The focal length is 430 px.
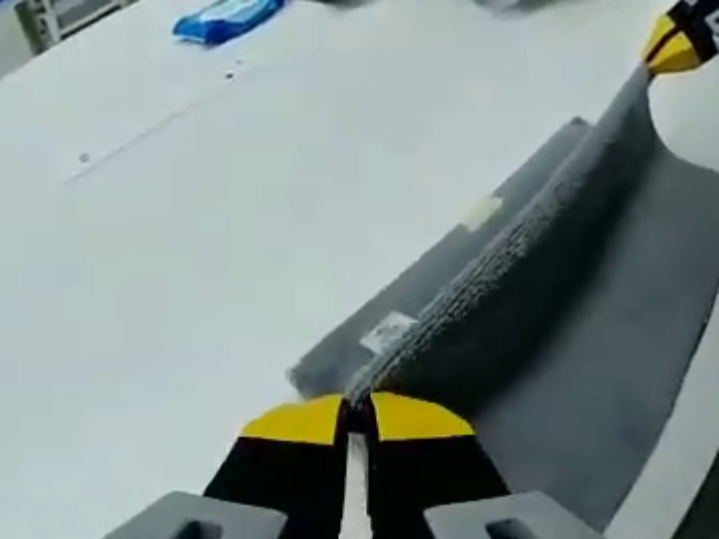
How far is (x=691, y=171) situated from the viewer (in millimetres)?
287

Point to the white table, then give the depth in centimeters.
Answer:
(127, 255), 31.0 centimeters

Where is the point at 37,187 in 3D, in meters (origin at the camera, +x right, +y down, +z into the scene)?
(-0.371, -0.076, 0.376)

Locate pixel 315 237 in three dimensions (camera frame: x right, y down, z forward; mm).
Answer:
(-32, -23, 305)

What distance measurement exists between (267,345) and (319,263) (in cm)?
6.9

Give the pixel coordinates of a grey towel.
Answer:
(547, 255)

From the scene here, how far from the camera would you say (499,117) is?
1.202 feet

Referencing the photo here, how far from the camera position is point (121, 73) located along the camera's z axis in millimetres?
508

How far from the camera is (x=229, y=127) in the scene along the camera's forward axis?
0.393 meters

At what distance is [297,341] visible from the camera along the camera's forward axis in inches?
10.24

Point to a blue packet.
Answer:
[227,15]

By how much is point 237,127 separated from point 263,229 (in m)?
0.143

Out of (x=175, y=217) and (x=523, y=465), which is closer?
(x=523, y=465)

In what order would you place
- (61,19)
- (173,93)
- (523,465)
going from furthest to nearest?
1. (61,19)
2. (173,93)
3. (523,465)

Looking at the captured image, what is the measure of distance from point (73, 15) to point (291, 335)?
2.547 metres

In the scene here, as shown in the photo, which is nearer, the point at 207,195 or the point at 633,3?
the point at 207,195

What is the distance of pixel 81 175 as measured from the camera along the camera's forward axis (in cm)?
37.8

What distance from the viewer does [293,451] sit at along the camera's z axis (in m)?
0.086

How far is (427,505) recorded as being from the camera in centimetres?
6.8

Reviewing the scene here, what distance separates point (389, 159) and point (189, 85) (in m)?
0.292
